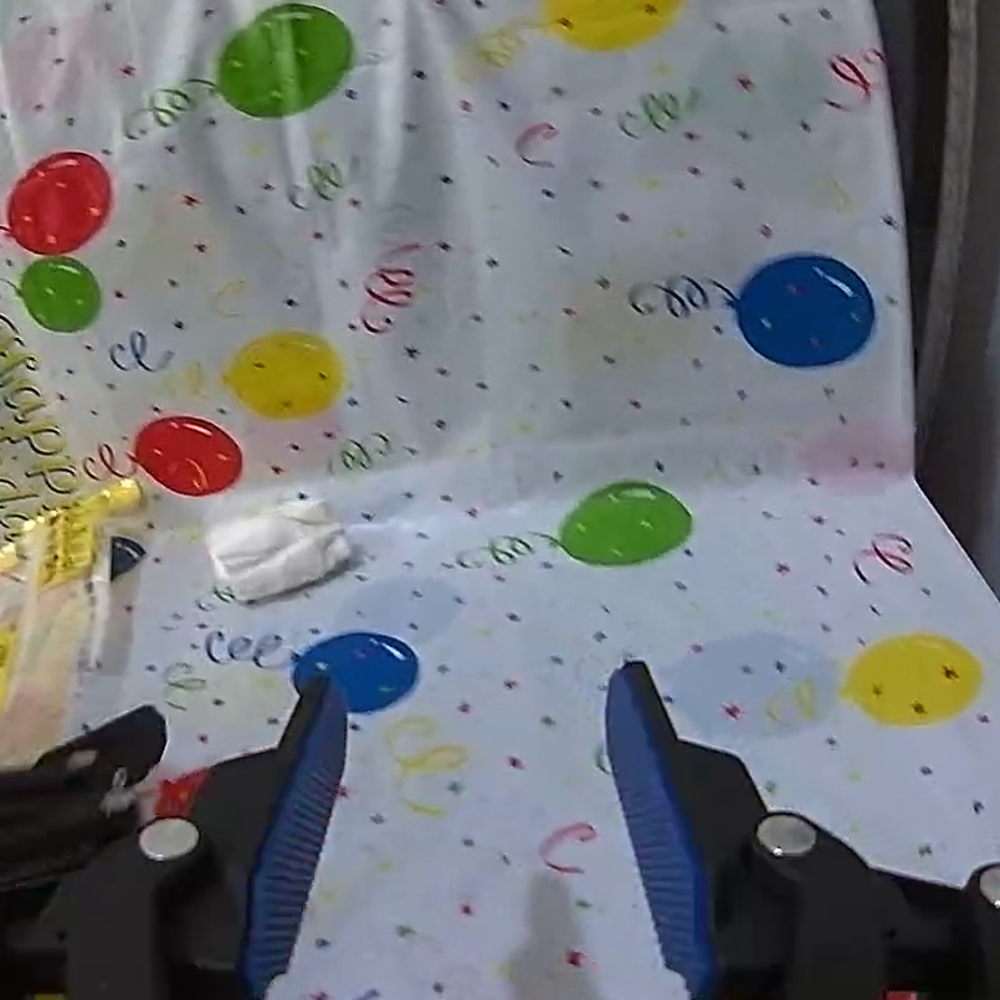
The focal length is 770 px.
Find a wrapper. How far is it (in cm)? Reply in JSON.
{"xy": [27, 655], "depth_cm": 26.6}
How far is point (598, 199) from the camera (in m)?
0.254
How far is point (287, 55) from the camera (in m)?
0.235
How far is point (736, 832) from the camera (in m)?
0.079
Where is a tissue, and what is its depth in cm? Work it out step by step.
Location: (282, 549)
Opposite edges: (213, 571), (338, 519)
Apparent size = √((338 - 213)² + (571 - 519)²) = 135 px
Physical size ≈ 5.4 cm
Distance from the camera = focal length × physical size / apparent size = 770 × 5.4 / 135 = 30.8 cm
